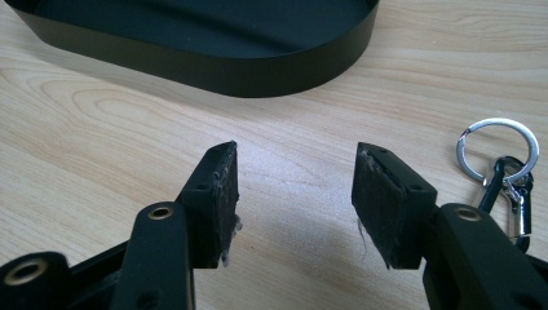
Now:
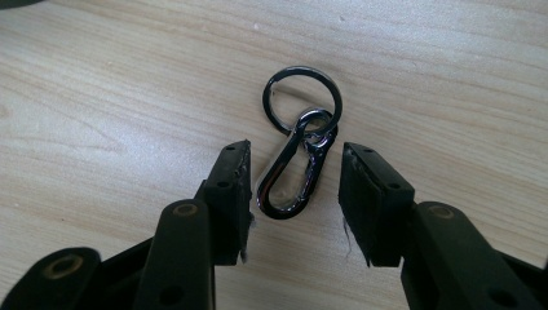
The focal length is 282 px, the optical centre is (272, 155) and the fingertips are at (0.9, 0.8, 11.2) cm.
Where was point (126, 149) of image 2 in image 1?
[329, 185]
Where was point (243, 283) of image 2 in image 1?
out of view
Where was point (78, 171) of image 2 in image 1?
[281, 201]
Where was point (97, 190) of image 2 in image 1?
[295, 220]
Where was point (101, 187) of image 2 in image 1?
[299, 218]
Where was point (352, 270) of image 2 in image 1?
out of view
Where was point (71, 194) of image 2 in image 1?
[269, 222]
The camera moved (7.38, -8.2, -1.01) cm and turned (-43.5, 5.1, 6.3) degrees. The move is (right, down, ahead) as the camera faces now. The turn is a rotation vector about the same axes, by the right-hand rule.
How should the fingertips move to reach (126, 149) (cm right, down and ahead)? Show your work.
Same point in image 1: (329, 185)
Lens distortion: small
Corrected for the turn = (329, 185) rotated by (43.5, -5.1, -6.3) degrees = (303, -66)
Parallax in y = -66 - 149 = -215 px
Pixels from centre = -66 - 155 = -221 px
Depth = (focal length × move down - pixels from centre × move ahead) / parallax = (282 × (-8.2) - (-221) × (-1.01)) / (-215) = (-2312.4 - 223.21) / (-215) = -2535.61 / (-215) = 11.8 cm
Right of the camera = (x - centre x) × depth / focal length = (126 - 272) × 11.8 / 282 = -6.1 cm
Down from the camera = (y - centre y) × depth / focal length = (149 - 155) × 11.8 / 282 = -0.3 cm
From the fingertips = (right, down, depth) - fingertips = (-6.1, -0.3, 11.8) - (0.9, 0.8, 11.2) = (-7.0, -1.1, 0.6) cm
Would the fingertips close on that exact spot? no
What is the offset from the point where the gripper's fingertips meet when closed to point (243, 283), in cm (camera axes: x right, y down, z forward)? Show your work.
Same point in image 1: out of view, so can't triangulate
Depth ≈ 13.1 cm
Right of the camera = (x - centre x) × depth / focal length = (243 - 272) × 13.1 / 282 = -1.3 cm
Down from the camera = (y - centre y) × depth / focal length = (283 - 155) × 13.1 / 282 = 5.9 cm
From the fingertips = (right, down, depth) - fingertips = (-1.3, 5.9, 13.1) - (0.9, 0.8, 11.2) = (-2.2, 5.1, 1.9) cm
Would the fingertips close on that exact spot? no
